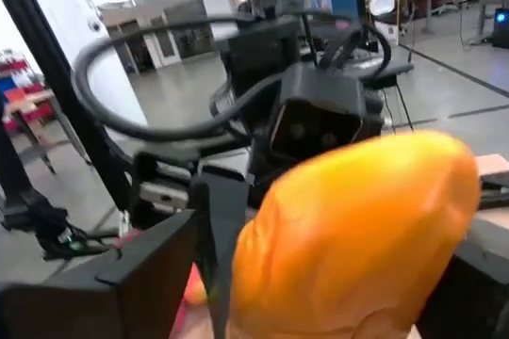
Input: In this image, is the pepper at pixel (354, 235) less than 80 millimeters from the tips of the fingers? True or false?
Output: true
